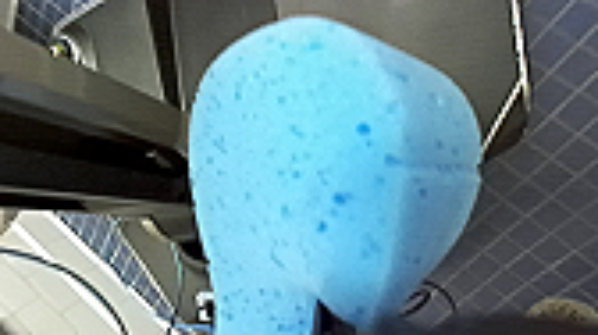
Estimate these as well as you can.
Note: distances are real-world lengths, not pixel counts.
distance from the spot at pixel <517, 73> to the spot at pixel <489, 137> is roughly 6.2 centimetres
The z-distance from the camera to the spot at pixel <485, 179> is 59.6 centimetres.
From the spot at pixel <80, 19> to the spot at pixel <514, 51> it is 58.9 centimetres.
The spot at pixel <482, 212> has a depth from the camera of 61.7 centimetres.
